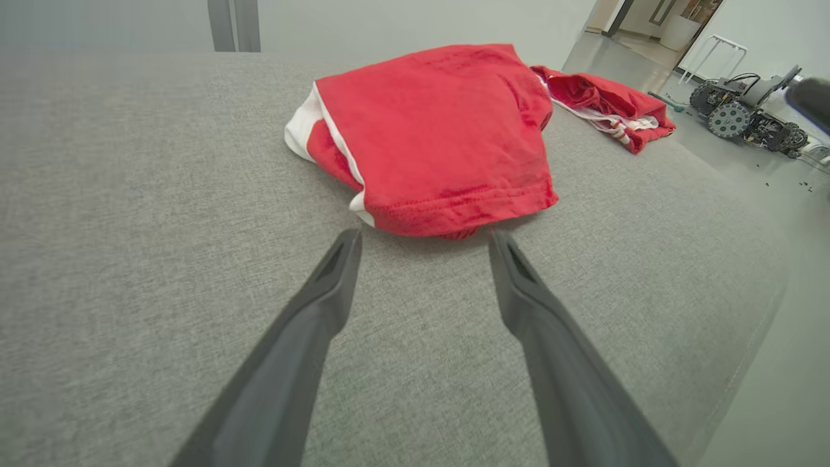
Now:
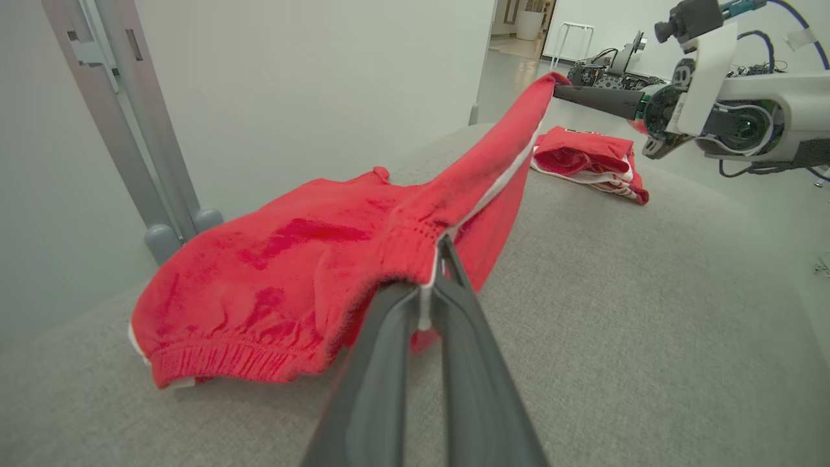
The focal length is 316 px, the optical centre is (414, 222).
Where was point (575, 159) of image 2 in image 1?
[586, 93]
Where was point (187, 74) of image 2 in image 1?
out of view
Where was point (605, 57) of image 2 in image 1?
[742, 82]
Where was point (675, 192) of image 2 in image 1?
[688, 167]
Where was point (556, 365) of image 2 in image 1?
hidden
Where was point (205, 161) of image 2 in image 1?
[269, 18]
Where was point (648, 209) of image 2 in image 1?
[637, 159]
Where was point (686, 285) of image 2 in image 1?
[612, 206]
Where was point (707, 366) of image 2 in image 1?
[566, 245]
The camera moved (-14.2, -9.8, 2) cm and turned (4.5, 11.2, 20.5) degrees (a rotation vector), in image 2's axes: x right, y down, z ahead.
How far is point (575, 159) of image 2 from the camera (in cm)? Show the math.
Same point in image 1: (586, 93)
Lens distortion: small
Corrected for the turn = (586, 93) rotated by (-4.5, -11.2, -20.5) degrees = (465, 92)
Shift in x = 465 - 575 = -110 px
Pixels from centre = 465 - 414 = 51 px
Depth = (focal length * move right - pixels from centre * move ahead) / shift = (316 * (-14.2) - 51 * 2) / (-110) = (-4487.2 - 102) / (-110) = -4589.2 / (-110) = 41.7 cm
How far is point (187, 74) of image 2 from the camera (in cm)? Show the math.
Same point in image 1: out of view, so can't triangulate
Estimated depth: about 42.1 cm
